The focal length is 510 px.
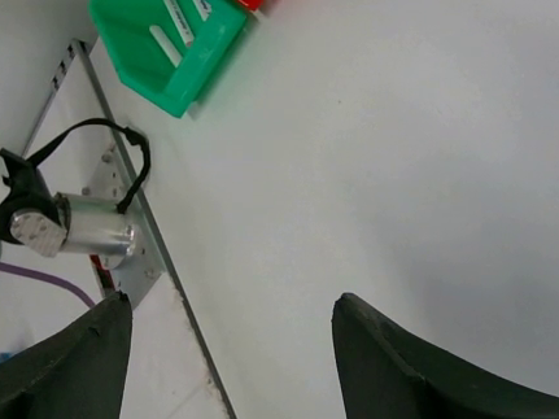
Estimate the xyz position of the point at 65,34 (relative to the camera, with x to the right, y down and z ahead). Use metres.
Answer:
(-0.329, -0.269, 0.768)

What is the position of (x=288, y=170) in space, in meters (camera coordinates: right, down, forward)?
(0.007, -0.032, 0.432)

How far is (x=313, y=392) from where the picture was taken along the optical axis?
1.267 feet

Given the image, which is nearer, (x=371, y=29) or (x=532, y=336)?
(x=532, y=336)

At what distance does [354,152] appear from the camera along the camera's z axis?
1.275 ft

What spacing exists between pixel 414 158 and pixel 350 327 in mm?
247

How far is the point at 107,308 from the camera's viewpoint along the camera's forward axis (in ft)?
0.41

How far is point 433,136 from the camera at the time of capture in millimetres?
347

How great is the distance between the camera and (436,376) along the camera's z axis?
8.6 cm

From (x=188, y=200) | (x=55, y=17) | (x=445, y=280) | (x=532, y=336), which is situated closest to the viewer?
(x=532, y=336)

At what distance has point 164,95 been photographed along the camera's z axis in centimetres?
49.4

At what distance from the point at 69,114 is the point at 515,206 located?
2.069ft

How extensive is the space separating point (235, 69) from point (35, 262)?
18.98 inches

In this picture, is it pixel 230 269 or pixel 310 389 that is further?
pixel 230 269

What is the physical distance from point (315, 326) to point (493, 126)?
0.19 meters

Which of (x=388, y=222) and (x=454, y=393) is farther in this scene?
(x=388, y=222)

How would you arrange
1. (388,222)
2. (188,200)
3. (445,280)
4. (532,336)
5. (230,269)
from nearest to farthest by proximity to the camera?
(532,336) < (445,280) < (388,222) < (230,269) < (188,200)

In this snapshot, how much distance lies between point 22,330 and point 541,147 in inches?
30.07

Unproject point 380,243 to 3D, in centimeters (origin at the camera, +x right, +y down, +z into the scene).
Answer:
(7.0, 2.4, 36.4)

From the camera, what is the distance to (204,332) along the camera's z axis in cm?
48.0

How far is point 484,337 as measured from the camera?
1.010 ft

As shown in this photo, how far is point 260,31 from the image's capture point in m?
0.48

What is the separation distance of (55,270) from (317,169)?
478mm
